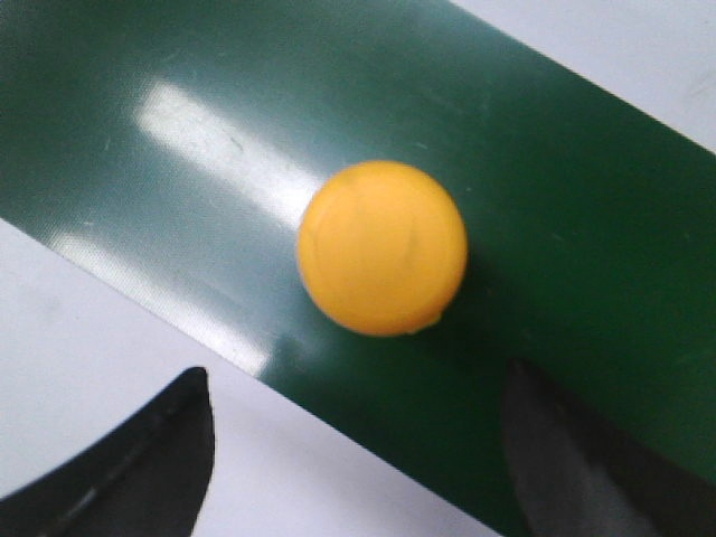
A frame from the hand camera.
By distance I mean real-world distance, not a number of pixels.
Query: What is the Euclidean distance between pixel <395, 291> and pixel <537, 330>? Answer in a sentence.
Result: Measured point to point, pixel <395, 291> and pixel <537, 330> are 8.9 cm apart.
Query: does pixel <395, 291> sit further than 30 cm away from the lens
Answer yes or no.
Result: No
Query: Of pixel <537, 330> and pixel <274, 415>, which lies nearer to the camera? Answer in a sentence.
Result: In this photo, of pixel <537, 330> and pixel <274, 415>, the one closer to the camera is pixel <537, 330>.
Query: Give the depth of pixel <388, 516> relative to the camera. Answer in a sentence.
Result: The range from the camera to pixel <388, 516> is 26.0 cm.
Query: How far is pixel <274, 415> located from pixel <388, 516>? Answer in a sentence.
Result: The segment joining pixel <274, 415> and pixel <388, 516> has a length of 7.1 cm.
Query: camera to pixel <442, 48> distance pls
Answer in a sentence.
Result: Relative to the camera, pixel <442, 48> sits at a depth of 19.3 cm.
